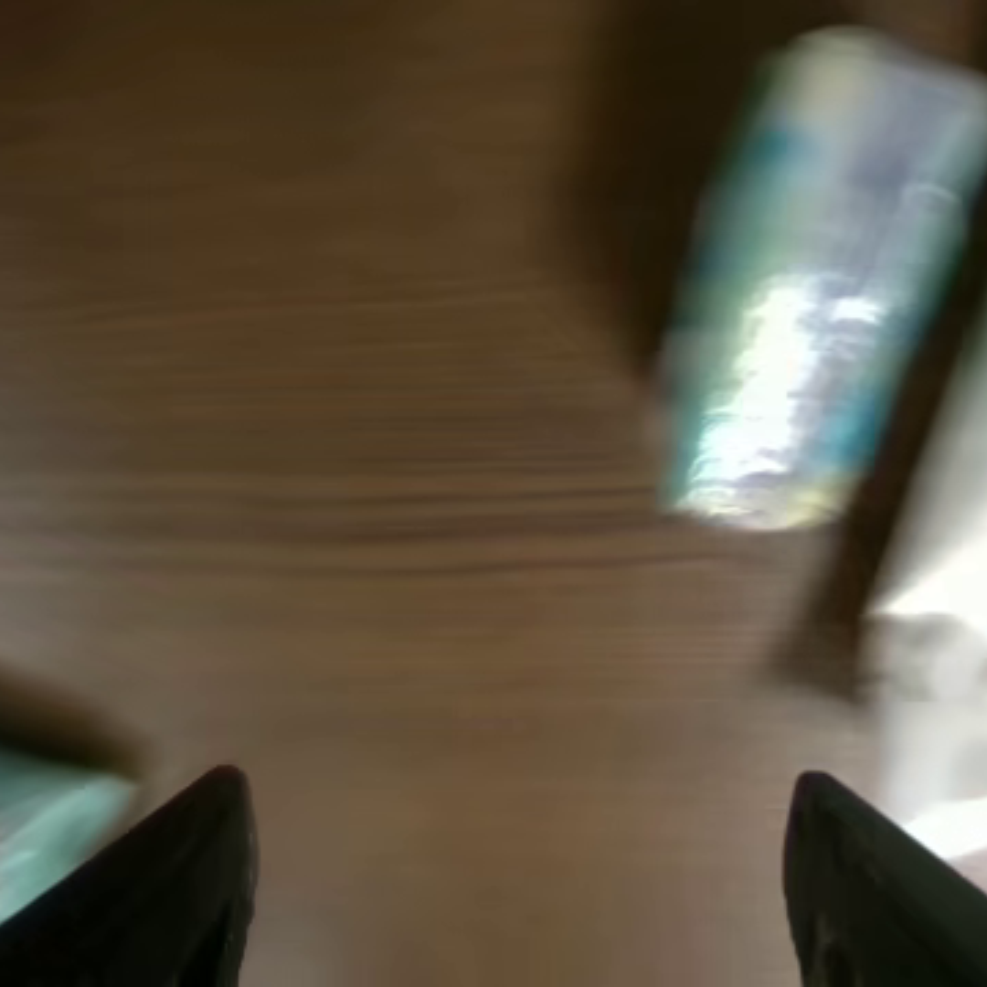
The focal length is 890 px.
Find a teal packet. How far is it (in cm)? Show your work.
Pixel: (873, 135)
Edge pixels: (710, 519), (905, 51)
Size in pixels = √((905 − 710)² + (519 − 51)²) = 507 px
Real size ≈ 8.7 cm
Distance = focal length × real size / size in pixels = 890 × 8.7 / 507 = 15.3 cm
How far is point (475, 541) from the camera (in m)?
0.22
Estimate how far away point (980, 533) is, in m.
0.17
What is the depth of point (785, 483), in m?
0.17
